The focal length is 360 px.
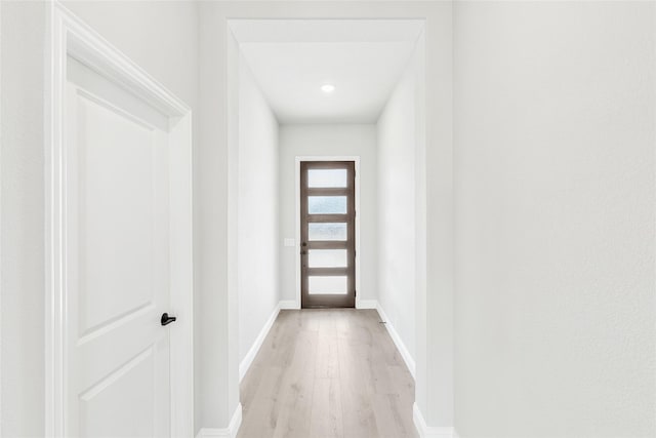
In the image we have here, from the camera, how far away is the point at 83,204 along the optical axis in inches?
47.4

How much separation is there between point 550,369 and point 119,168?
1688 mm

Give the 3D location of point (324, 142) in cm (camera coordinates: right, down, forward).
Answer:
(-5, -115, 542)

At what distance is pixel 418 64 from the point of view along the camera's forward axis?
222cm

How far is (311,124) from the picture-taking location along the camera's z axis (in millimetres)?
5391

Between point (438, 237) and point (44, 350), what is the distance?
1.82 meters

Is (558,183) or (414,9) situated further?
(414,9)

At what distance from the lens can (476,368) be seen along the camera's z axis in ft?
5.90

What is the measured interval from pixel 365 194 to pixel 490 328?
392 centimetres

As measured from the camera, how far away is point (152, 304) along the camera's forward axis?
167 centimetres

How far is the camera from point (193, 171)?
6.42 ft

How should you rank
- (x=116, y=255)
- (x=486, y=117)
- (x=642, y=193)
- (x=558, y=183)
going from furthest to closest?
(x=486, y=117), (x=116, y=255), (x=558, y=183), (x=642, y=193)

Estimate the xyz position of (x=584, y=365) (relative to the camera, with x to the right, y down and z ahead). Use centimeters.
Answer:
(72, 41, 102)

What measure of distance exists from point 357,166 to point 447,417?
3.86 m

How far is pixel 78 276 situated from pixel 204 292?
3.14 feet

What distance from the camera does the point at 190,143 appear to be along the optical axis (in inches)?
74.2

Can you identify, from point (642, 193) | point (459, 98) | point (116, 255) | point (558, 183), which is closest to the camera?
point (642, 193)

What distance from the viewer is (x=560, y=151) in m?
1.12

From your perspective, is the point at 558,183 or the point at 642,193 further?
the point at 558,183

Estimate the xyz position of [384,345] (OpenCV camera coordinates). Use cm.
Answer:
(61, 135, 390)

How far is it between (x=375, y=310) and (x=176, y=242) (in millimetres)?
3993

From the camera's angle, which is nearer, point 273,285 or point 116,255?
point 116,255

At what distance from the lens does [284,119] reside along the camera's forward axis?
5109mm
